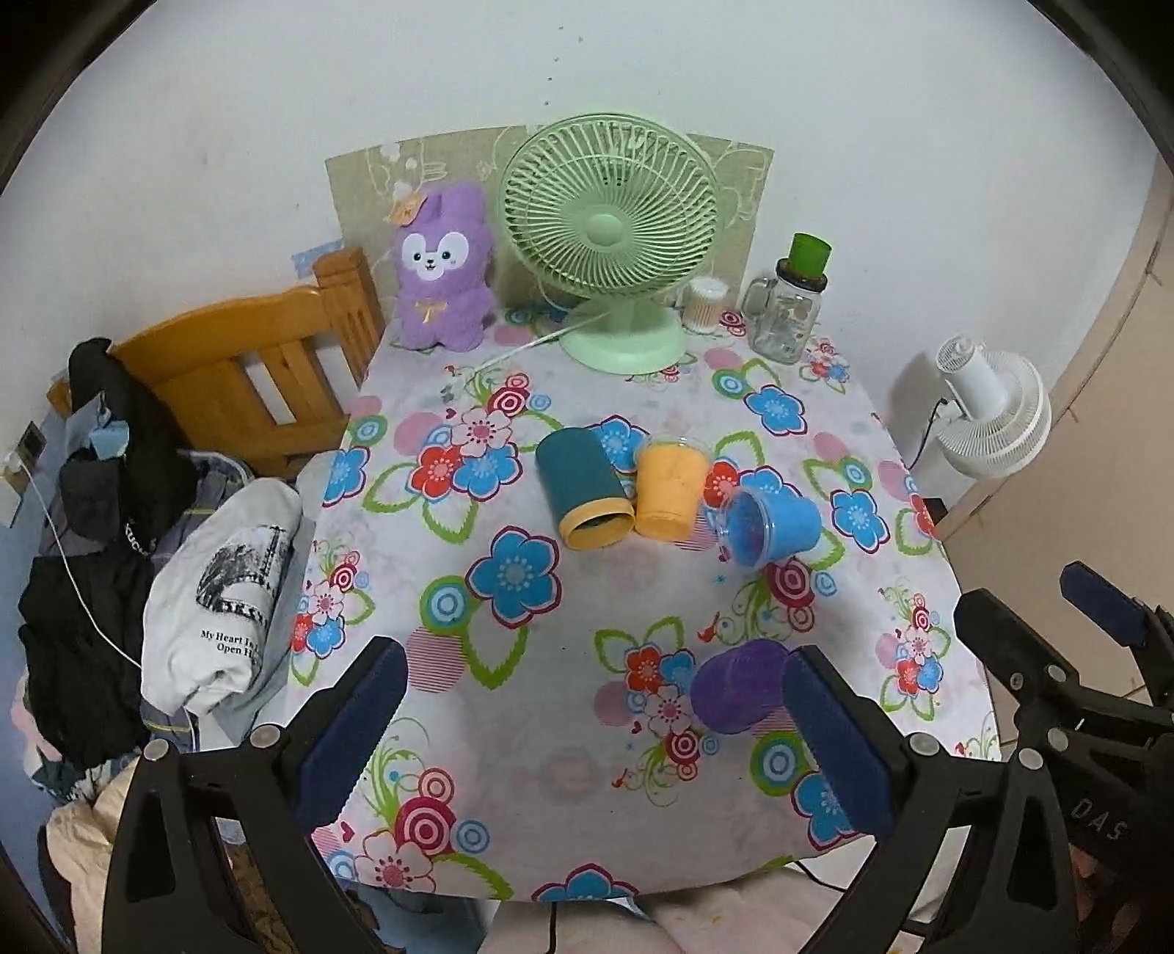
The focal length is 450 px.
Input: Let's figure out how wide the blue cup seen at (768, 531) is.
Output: approximately 6.0 centimetres
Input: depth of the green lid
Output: approximately 45.6 centimetres
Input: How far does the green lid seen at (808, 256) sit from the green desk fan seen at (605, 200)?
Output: approximately 29.5 centimetres
